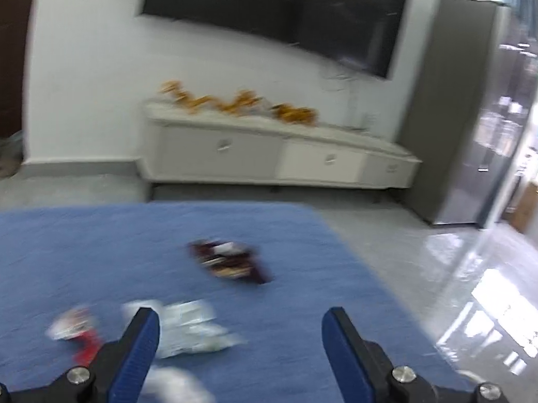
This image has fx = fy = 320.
If you cropped rows off the bottom of the photo one at a time, which of the white tissue or the red-and-white wrapper located at (75, 328) would disappear first?
A) the red-and-white wrapper
B) the white tissue
Answer:
B
Which direction would be a mistaken instruction for sliding from the red-and-white wrapper located at (75, 328) over to the crumpled white packet located at (188, 328) in this image, right or left?
A) right
B) left
Answer:
B
On a slide of this picture viewed from its reverse side, which way from the dark wrapper located at (230, 261) is the red-and-white wrapper located at (75, 328), left or right?
A) left
B) right
Answer:
B
Would the NumPy slice img[:, :img.shape[1] // 2] include the white tissue?
A) yes
B) no
Answer:
A
Is `depth(the dark wrapper located at (230, 261)) - depth(the white tissue)` negative or positive?
A) negative
B) positive
Answer:
B
Suppose a radar at the camera lens pinged once. Would the echo off the dark wrapper located at (230, 261) arrive after the echo off the red-and-white wrapper located at (75, 328)?
A) no
B) yes
Answer:
B
